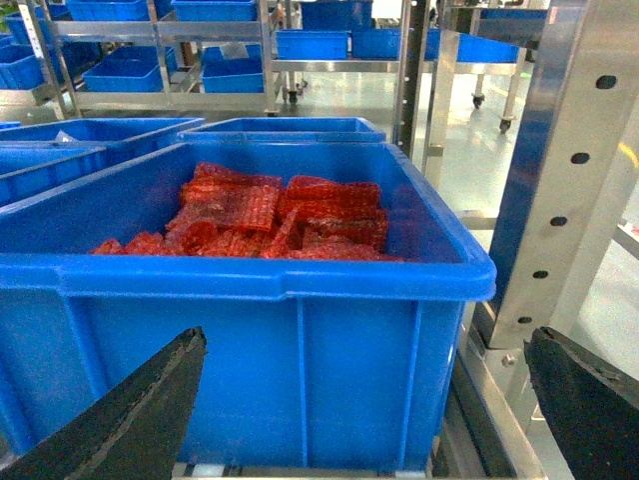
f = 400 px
(1) Say how far the tool tip is from the large blue bin at [326, 370]. Answer in m.
Solution: 0.157 meters
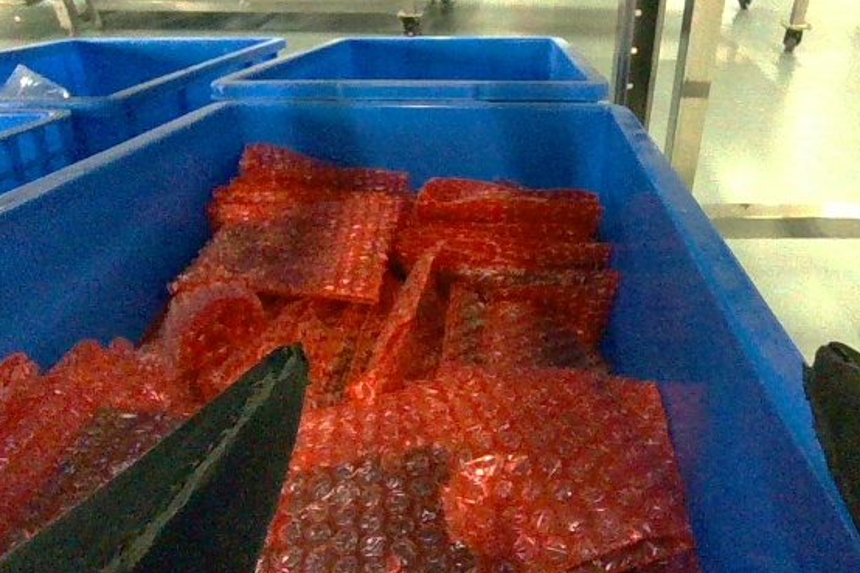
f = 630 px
(2) Say how far the tool tip is from the large blue bin at [101, 232]. Answer in m.
Solution: 0.353 meters
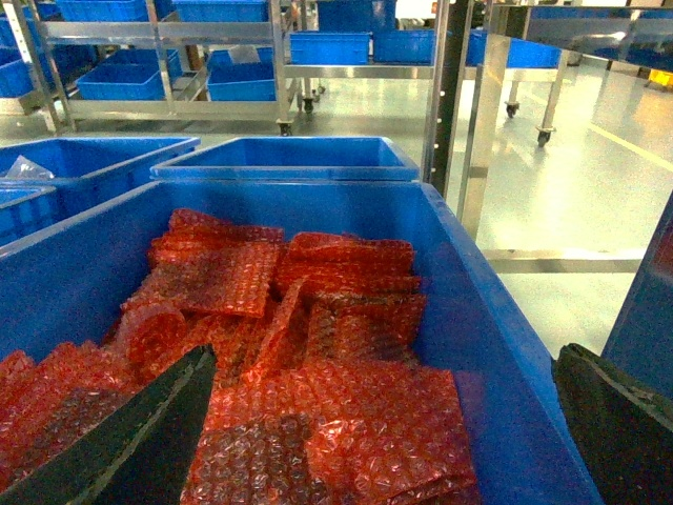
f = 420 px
(3) Say how far the tool tip is from the large blue bin at [66, 276]. Answer in m.
Solution: 0.344 meters
